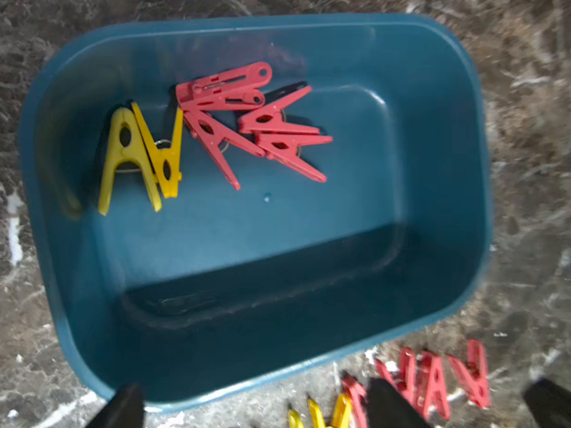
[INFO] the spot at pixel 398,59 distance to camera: 20.9 centimetres.
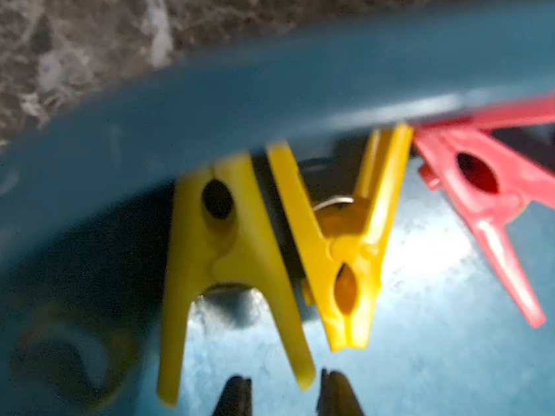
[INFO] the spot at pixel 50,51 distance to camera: 8.6 centimetres.
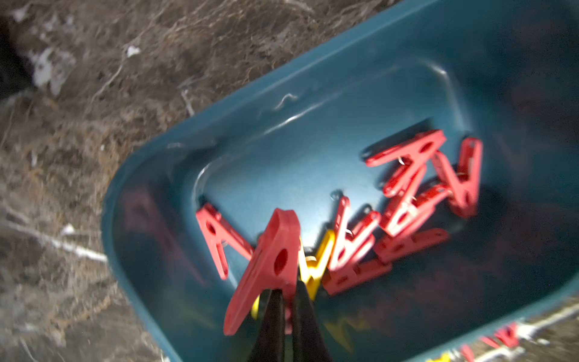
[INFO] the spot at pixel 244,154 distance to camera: 15.4 centimetres.
